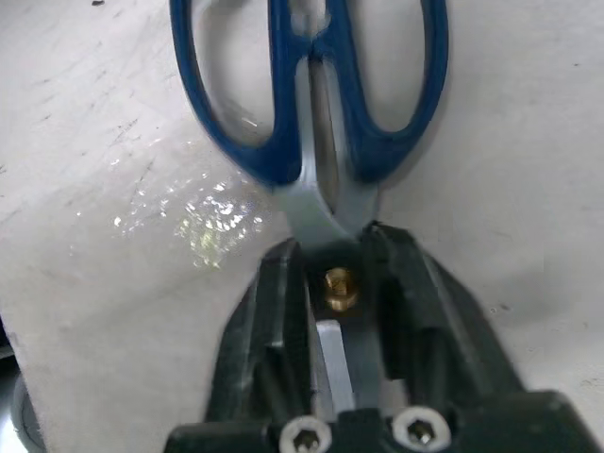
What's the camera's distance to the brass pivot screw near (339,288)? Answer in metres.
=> around 0.091 metres
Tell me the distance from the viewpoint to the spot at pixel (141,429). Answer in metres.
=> around 0.103 metres
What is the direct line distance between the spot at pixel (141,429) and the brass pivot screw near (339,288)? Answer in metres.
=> around 0.069 metres
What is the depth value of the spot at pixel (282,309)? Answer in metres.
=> around 0.071 metres
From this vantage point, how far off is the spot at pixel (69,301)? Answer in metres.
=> around 0.108 metres
